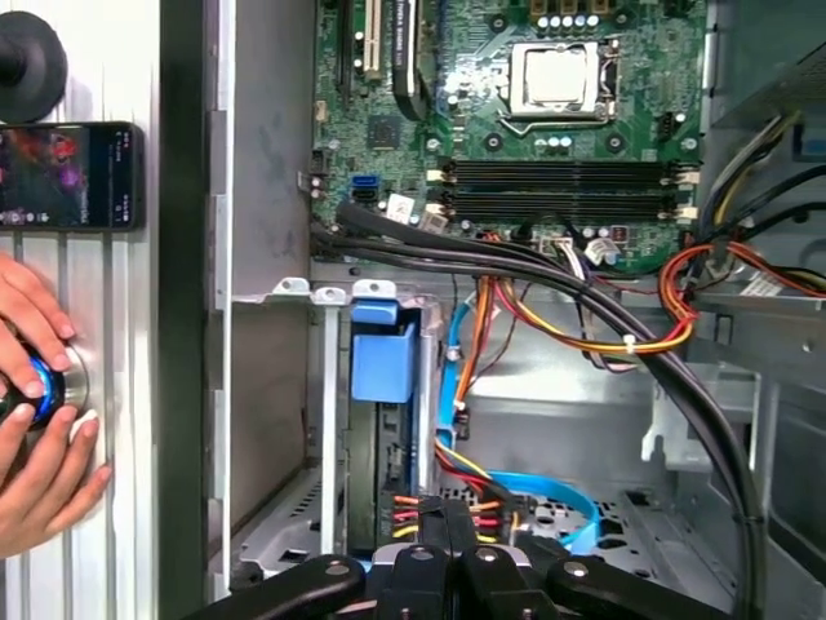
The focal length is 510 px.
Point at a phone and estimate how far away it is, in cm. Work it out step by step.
Location: (70, 175)
Edge pixels: (72, 123), (72, 231)
Apparent span = 231 - 123 = 108 px
Real span ≈ 8.1 cm
Distance = focal length * real span / apparent span = 510 * 8.1 / 108 = 38.2 cm
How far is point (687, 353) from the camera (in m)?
0.32
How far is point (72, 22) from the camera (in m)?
0.39
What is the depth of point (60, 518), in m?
0.39
